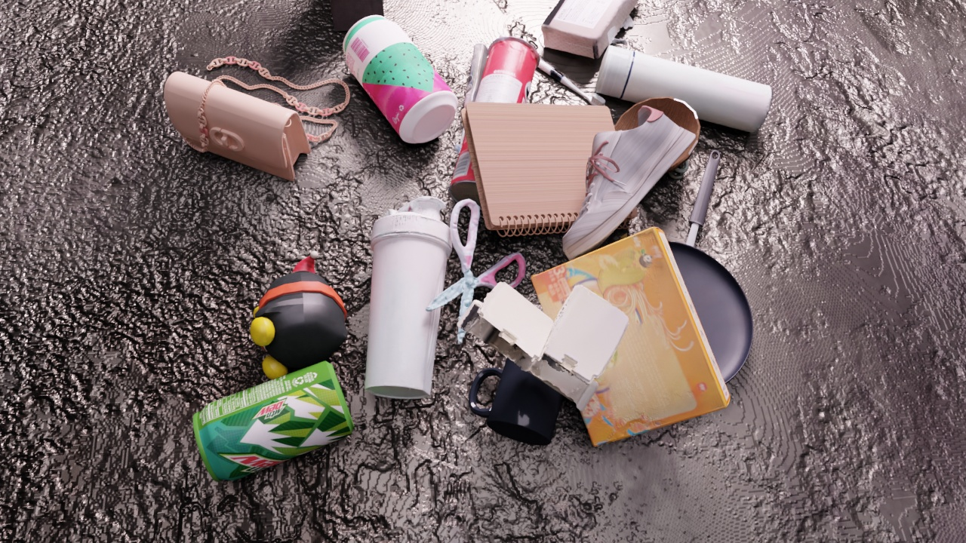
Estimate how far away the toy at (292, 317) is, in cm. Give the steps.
Opposite edges: (261, 366), (344, 306)
Real size across the view ≈ 11.3 cm
Apparent size = √((344 − 261)² + (366 − 306)²) = 102 px
Focal length ≈ 690 px
Depth = focal length × real size ÷ apparent size = 690 × 11.3 ÷ 102 = 76.4 cm
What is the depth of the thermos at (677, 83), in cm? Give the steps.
Opposite edges: (599, 67), (768, 111)
Real size across the view ≈ 24.0 cm
Apparent size = √((768 − 599)² + (111 − 67)²) = 175 px
Depth = focal length × real size ÷ apparent size = 690 × 24.0 ÷ 175 = 94.6 cm
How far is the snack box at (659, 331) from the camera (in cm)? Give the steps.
Opposite edges: (592, 250), (663, 426)
Real size across the view ≈ 20.5 cm
Apparent size = √((663 − 592)² + (426 − 250)²) = 190 px
Depth = focal length × real size ÷ apparent size = 690 × 20.5 ÷ 190 = 74.4 cm
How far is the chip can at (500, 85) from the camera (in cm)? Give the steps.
Opposite edges: (513, 37), (458, 200)
Real size across the view ≈ 22.4 cm
Apparent size = √((513 − 458)² + (200 − 37)²) = 172 px
Depth = focal length × real size ÷ apparent size = 690 × 22.4 ÷ 172 = 89.9 cm
